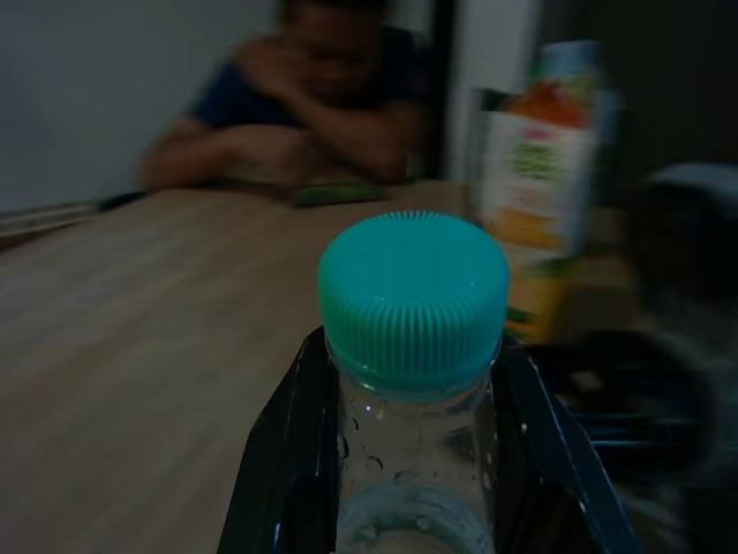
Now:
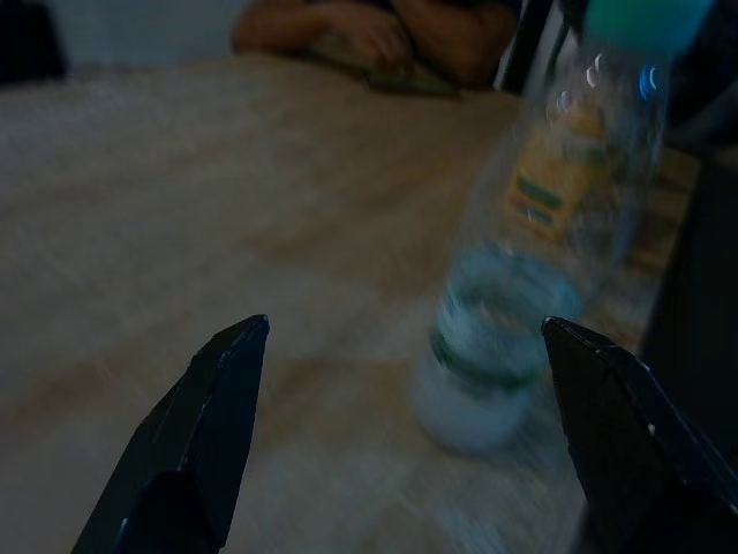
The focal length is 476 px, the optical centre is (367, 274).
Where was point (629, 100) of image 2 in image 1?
moved
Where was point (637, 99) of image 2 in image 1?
moved
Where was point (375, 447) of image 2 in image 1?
out of view
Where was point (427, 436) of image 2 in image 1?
out of view
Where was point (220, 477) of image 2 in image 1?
on the gripper
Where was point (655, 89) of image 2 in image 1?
moved
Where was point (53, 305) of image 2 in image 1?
out of view
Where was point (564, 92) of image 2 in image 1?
moved
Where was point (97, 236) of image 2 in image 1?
out of view
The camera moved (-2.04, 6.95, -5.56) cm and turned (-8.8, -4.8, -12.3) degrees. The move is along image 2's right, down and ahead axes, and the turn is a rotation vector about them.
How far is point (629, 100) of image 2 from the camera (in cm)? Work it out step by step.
Match in image 1: it moved, so can't triangulate
Depth by eye ≈ 16.2 cm
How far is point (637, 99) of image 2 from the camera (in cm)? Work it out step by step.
Match in image 1: it moved, so can't triangulate
Depth by eye ≈ 16.2 cm
